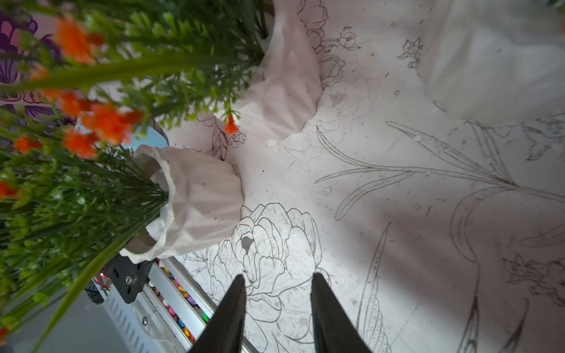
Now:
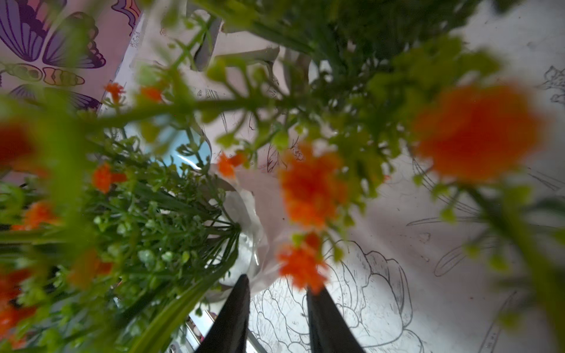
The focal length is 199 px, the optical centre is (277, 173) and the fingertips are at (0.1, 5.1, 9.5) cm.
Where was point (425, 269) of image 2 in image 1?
[329, 216]
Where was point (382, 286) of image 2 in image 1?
[300, 236]
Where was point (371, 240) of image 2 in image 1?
[290, 199]
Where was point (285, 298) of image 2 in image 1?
[230, 260]
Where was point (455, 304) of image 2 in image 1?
[350, 240]
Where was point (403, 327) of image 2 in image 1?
[316, 266]
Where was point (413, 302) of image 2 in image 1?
[322, 245]
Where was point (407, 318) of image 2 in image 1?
[318, 258]
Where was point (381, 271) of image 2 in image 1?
[298, 223]
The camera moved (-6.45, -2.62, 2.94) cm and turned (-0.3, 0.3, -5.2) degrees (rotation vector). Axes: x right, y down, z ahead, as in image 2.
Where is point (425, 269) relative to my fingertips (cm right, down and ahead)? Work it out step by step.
Same point in image 1: (329, 216)
Lens distortion: small
Without the rotation = (329, 216) rotated by (0.3, -0.3, 5.2) degrees = (324, 219)
Disparity in x = 324 - 425 = -101 px
Pixels from centre = 324 - 277 = 47 px
Depth = (focal length × move right - pixels from centre × move ahead) / disparity = (199 × (-6.45) - 47 × 2.94) / (-101) = (-1283.55 - 138.18) / (-101) = -1421.73 / (-101) = 14.1 cm
Right of the camera ≈ 10.5 cm
Down from the camera ≈ 6.4 cm
Offset = (right, down, depth) - fingertips = (10.5, 6.4, 14.1) - (0.1, 5.1, 9.5) = (10.4, 1.3, 4.6) cm
Between the fingers? no
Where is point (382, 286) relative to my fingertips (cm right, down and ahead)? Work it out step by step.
Same point in image 1: (300, 236)
Lens distortion: small
Without the rotation = (300, 236) rotated by (0.3, -0.3, 5.2) degrees = (293, 237)
Disparity in x = 293 - 382 = -89 px
Pixels from centre = 293 - 277 = 16 px
Depth = (focal length × move right - pixels from centre × move ahead) / disparity = (199 × (-6.45) - 16 × 2.94) / (-89) = (-1283.55 - 47.04) / (-89) = -1330.59 / (-89) = 15.0 cm
Right of the camera ≈ 8.0 cm
Down from the camera ≈ 8.1 cm
Offset = (right, down, depth) - fingertips = (8.0, 8.1, 15.0) - (0.1, 5.1, 9.5) = (7.9, 3.0, 5.5) cm
Between the fingers? no
